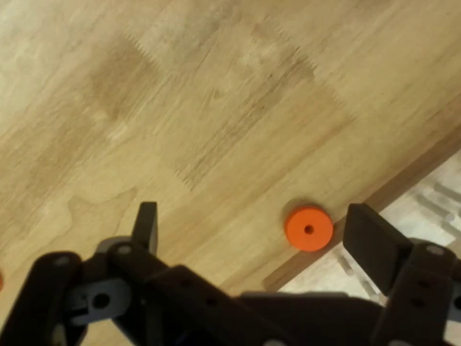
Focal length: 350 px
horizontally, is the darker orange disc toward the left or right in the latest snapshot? right
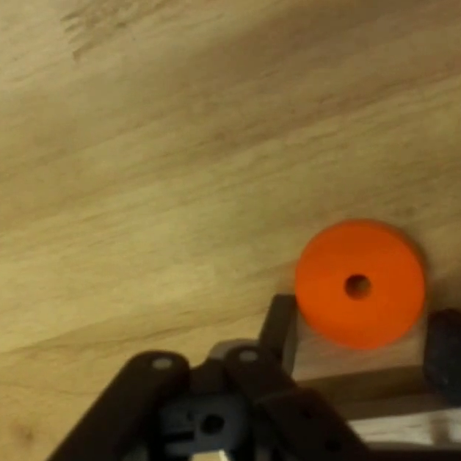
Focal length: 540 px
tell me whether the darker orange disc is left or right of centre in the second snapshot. right
